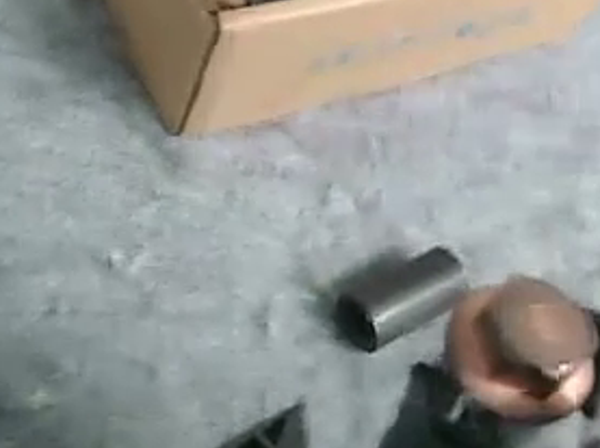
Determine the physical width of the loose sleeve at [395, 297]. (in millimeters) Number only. 18
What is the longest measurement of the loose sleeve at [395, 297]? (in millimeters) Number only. 33
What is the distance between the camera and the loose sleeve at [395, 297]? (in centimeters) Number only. 22.1
